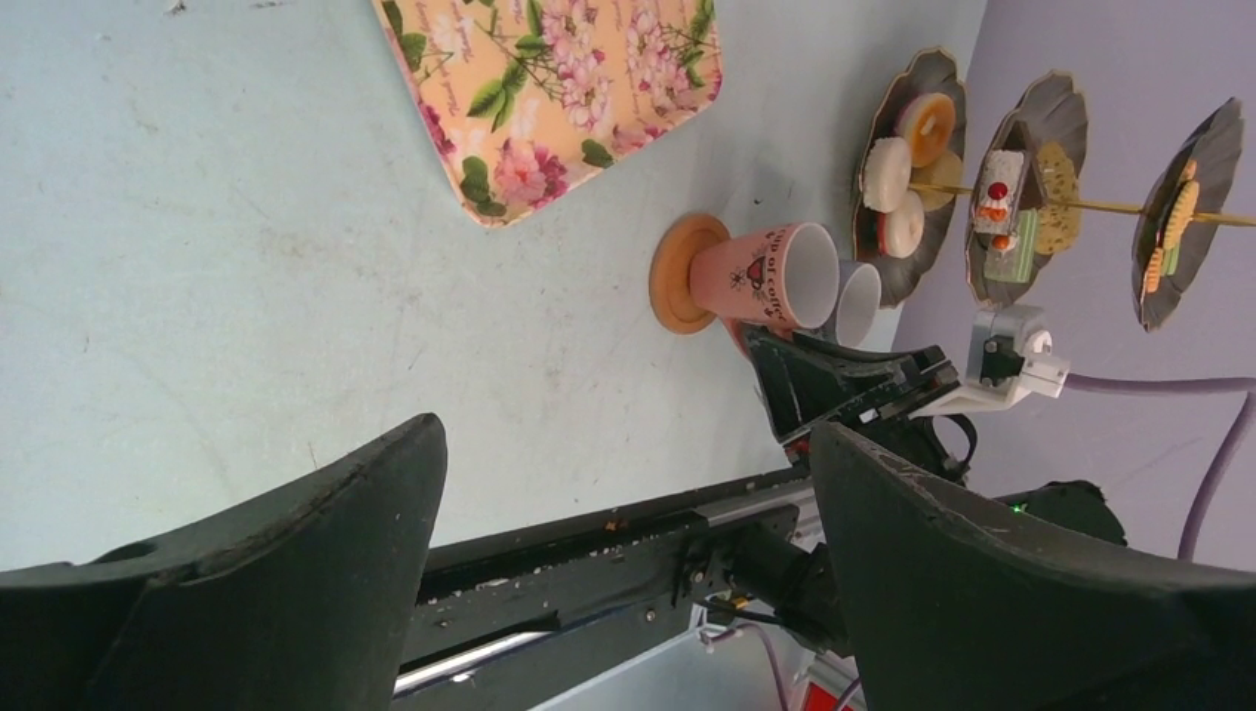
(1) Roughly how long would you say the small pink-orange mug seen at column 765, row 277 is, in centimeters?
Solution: 10.3
